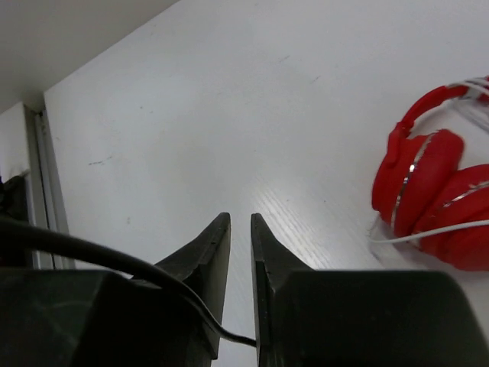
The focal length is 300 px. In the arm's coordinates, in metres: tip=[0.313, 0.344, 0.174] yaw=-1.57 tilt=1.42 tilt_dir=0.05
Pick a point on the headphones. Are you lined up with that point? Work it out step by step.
Headphones: at (430, 202)
Spot straight below the gripper: (297, 284)
Error right in the picture ≈ 0.110 m
Error up in the picture ≈ 0.035 m
Picture right, in the arm's axes = (cos(yaw), sin(yaw)) = (cos(-1.57), sin(-1.57)) = (0.001, -1.000)
Picture up, in the arm's axes = (-sin(yaw), cos(yaw)) = (1.000, 0.001)
Move = error right * picture right + error up * picture up = 0.110 * (0.001, -1.000) + 0.035 * (1.000, 0.001) = (0.035, -0.110) m
New position = tip + move = (0.313, 0.344) + (0.035, -0.110) = (0.348, 0.234) m
Length of the move = sqrt(0.035^2 + (-0.110)^2) = 0.115 m
Lined up (within 0.02 m)? 0.115 >= 0.02, so no
